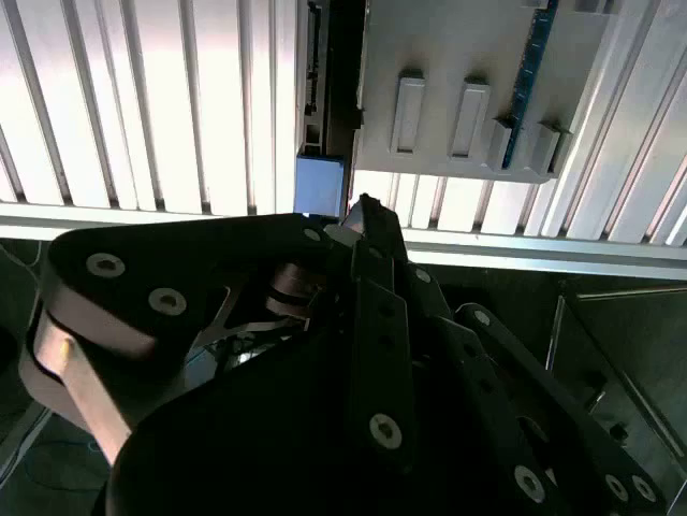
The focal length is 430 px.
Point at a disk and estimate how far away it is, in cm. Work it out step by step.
Position in the image: (320, 186)
Endpoints: (296, 185), (343, 187)
Span in the image = sqrt((343 - 296)**2 + (187 - 185)**2) = 47 px
Physical span ~ 2.1 cm
Distance = focal length * physical span / span in the image = 430 * 2.1 / 47 = 19.2 cm
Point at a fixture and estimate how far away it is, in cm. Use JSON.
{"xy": [462, 75], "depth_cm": 29.8}
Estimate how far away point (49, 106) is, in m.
0.32
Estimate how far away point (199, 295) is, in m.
0.08
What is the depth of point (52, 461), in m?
1.72
